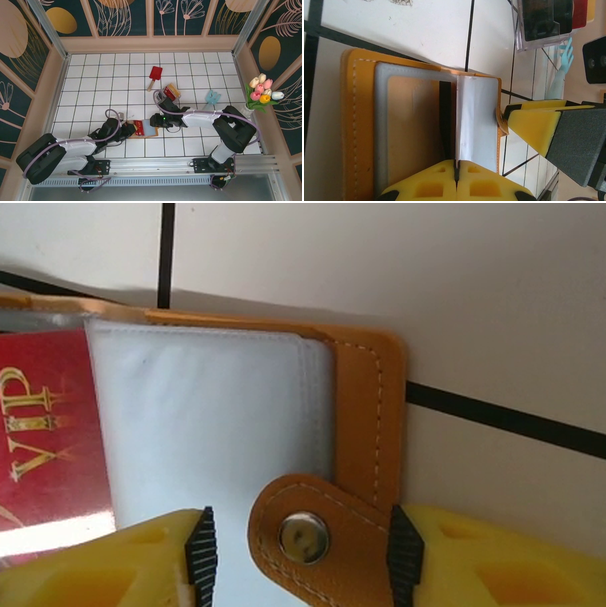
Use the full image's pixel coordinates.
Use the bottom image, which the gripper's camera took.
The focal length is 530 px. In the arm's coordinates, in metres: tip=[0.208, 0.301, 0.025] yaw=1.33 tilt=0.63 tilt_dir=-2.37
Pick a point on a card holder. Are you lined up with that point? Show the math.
Card holder: at (365, 402)
Going straight down, the gripper lands at: (313, 526)
Offset right in the picture ≈ 0.007 m
Offset up in the picture ≈ 0.022 m
Picture right, in the arm's axes = (cos(yaw), sin(yaw)) = (cos(1.33), sin(1.33)) = (0.238, 0.971)
Picture up, in the arm's axes = (-sin(yaw), cos(yaw)) = (-0.971, 0.238)
Move = offset right × picture right + offset up × picture up = 0.007 × (0.238, 0.971) + 0.022 × (-0.971, 0.238) = (-0.020, 0.012) m
Target = tip + move = (0.208, 0.301) + (-0.020, 0.012) = (0.188, 0.313) m
Distance to move = √((-0.020)² + 0.012²) = 0.023 m
Lined up (within 0.02 m)? 0.023 ≥ 0.02, so no
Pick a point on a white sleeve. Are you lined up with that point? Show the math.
White sleeve: at (200, 414)
Going straight down, the gripper lands at: (313, 526)
Offset right in the picture ≈ -0.029 m
Offset up in the picture ≈ 0.017 m
Picture right, in the arm's axes = (cos(yaw), sin(yaw)) = (cos(1.33), sin(1.33)) = (0.238, 0.971)
Picture up, in the arm's axes = (-sin(yaw), cos(yaw)) = (-0.971, 0.238)
Move = offset right × picture right + offset up × picture up = -0.029 × (0.238, 0.971) + 0.017 × (-0.971, 0.238) = (-0.023, -0.024) m
Target = tip + move = (0.208, 0.301) + (-0.023, -0.024) = (0.185, 0.277) m
Distance to move = √((-0.023)² + (-0.024)²) = 0.033 m
Lined up (within 0.02 m)? 0.033 ≥ 0.02, so no
